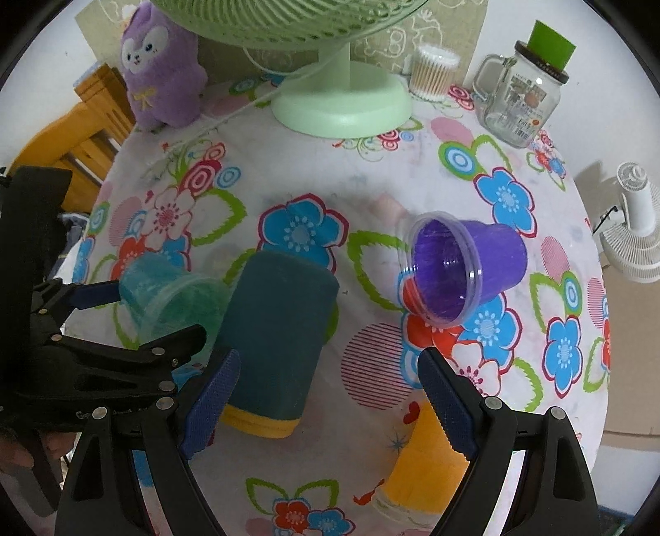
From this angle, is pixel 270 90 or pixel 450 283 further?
pixel 270 90

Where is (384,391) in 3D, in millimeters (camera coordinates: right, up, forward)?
(41, -81, 172)

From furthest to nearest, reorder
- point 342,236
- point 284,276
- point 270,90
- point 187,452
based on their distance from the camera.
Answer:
point 270,90
point 342,236
point 284,276
point 187,452

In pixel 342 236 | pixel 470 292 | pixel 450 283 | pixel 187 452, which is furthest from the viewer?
pixel 342 236

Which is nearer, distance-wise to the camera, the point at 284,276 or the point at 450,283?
the point at 284,276

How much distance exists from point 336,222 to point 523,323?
7.62 inches

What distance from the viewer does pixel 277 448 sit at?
162 millimetres

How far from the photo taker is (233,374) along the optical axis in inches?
4.22

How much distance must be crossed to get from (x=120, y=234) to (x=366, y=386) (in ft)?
1.006

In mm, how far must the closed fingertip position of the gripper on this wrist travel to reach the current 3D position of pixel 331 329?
57

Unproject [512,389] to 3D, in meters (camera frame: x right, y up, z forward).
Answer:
(0.160, -0.094, 0.163)

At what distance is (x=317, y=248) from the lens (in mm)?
204

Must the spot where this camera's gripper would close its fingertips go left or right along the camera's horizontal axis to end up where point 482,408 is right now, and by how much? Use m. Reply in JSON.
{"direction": "right", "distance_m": 0.053}

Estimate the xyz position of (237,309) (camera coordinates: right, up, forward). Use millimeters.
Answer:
(-54, -16, 144)

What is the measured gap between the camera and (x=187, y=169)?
23.8cm

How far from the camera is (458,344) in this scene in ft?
0.584

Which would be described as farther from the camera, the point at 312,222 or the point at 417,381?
the point at 312,222

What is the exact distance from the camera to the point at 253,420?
4.70 inches

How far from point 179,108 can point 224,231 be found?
0.215 m

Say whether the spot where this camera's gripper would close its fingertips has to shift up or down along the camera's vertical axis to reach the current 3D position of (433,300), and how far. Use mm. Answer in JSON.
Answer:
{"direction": "up", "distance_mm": 23}

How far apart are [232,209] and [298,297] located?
0.421 ft

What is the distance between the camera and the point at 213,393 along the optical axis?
8.7 cm

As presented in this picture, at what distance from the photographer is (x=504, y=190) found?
215 millimetres

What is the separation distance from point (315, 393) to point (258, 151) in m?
0.237

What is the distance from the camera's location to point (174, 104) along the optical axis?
226mm

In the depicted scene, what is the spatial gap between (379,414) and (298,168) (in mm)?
226

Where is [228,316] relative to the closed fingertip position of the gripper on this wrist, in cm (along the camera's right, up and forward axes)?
(-6.2, 1.5, 1.6)
